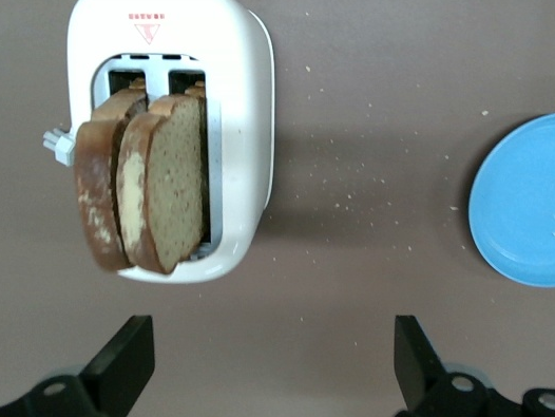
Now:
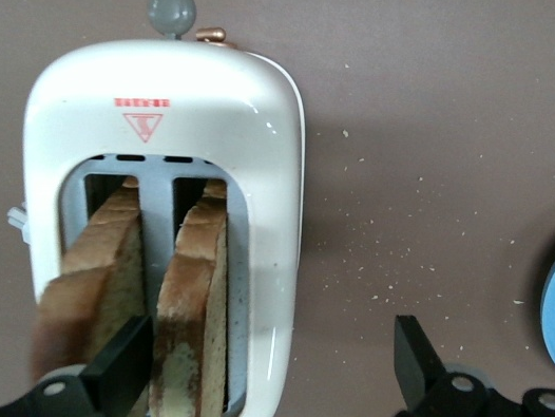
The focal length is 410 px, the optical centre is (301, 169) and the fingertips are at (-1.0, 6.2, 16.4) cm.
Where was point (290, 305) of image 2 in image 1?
[254, 164]
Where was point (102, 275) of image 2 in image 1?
[116, 123]
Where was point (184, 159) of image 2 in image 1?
[175, 57]
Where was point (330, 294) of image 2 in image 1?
[301, 203]
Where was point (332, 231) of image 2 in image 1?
[300, 150]
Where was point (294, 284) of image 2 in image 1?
[257, 150]
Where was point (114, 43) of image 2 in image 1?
out of view
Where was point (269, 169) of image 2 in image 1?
[232, 62]
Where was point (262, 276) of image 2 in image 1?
[230, 138]
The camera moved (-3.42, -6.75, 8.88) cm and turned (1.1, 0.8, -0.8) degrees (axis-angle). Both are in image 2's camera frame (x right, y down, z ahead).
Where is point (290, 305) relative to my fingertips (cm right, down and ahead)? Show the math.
Match in image 1: (254, 164)
Lens distortion: small
Without the rotation = (254, 164) rotated by (-1.1, -0.8, 0.8) degrees = (248, 171)
Disparity in y = 171 − 305 = -134 px
Pixels from centre = 171 − 169 = 2 px
Depth = (focal length × move down − pixels from centre × move ahead) / disparity = (410 × (-6.75) − 2 × 8.88) / (-134) = (-2767.5 − 17.76) / (-134) = -2785.26 / (-134) = 20.8 cm
Right of the camera = (x − centre x) × depth / focal length = (290 − 301) × 20.8 / 410 = -0.6 cm
Down from the camera = (y − centre y) × depth / focal length = (305 − 169) × 20.8 / 410 = 6.9 cm
From the fingertips = (right, down, depth) − fingertips = (-0.6, 6.9, 20.8) − (-1.0, 6.2, 16.4) = (0.4, 0.7, 4.4) cm
Between the fingers? no
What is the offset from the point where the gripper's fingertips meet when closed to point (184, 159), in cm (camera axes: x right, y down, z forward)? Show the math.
Match in image 1: (175, 57)
Lens distortion: small
Without the rotation = (175, 57) rotated by (-1.1, -0.8, 0.8) degrees = (171, 63)
Disparity in y = 63 − 159 = -96 px
Pixels from centre = 63 − 169 = -106 px
Depth = (focal length × move down − pixels from centre × move ahead) / disparity = (410 × (-6.75) − (-106) × 8.88) / (-96) = (-2767.5 − (-941.28)) / (-96) = -1826.22 / (-96) = 19.0 cm
Right of the camera = (x − centre x) × depth / focal length = (184 − 301) × 19.0 / 410 = -5.4 cm
Down from the camera = (y − centre y) × depth / focal length = (159 − 169) × 19.0 / 410 = -0.5 cm
From the fingertips = (right, down, depth) − fingertips = (-5.4, -0.5, 19.0) − (-1.0, 6.2, 16.4) = (-4.4, -6.7, 2.6) cm
Between the fingers? no
